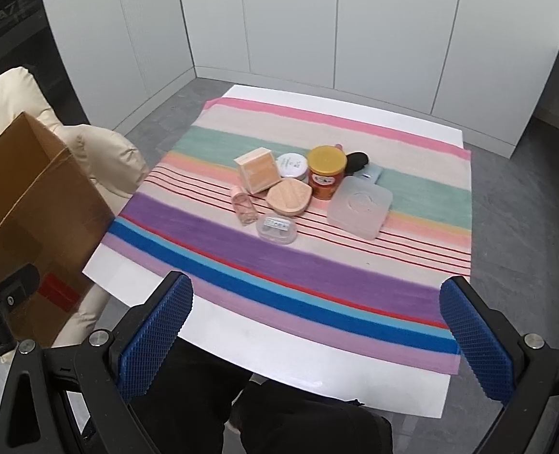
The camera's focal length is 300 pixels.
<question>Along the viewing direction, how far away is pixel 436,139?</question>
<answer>50.6 centimeters</answer>
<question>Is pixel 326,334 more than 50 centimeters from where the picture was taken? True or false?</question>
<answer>false</answer>
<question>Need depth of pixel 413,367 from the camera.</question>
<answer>30.0 centimeters</answer>
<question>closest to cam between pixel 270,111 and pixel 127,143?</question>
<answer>pixel 127,143</answer>
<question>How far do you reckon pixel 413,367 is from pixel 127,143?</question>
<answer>58.3 centimeters</answer>
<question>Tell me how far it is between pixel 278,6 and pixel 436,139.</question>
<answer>101.8 centimeters</answer>
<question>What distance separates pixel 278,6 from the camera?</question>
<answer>104.6 centimeters</answer>
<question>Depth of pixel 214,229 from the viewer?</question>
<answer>43.7 centimeters</answer>
